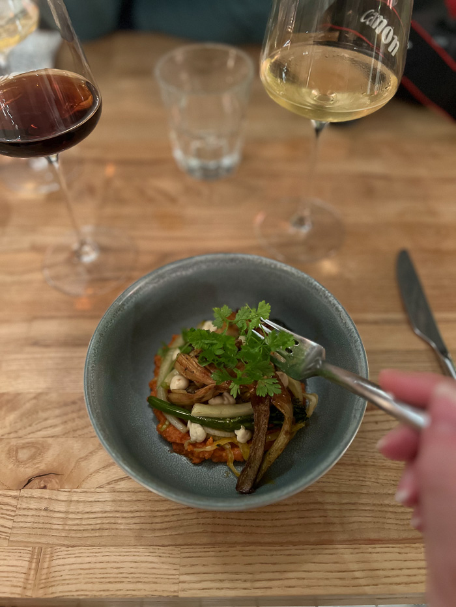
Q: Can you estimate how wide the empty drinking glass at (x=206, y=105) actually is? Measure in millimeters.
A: 73 mm
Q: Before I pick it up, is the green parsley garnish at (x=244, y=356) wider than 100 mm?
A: no
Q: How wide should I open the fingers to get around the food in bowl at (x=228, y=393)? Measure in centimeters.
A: 10.0 cm
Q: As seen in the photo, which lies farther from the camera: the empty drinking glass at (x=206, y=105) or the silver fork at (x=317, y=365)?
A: the empty drinking glass
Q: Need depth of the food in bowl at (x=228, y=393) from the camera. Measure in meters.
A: 0.427 m
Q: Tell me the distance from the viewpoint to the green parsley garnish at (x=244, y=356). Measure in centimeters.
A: 40.6 cm
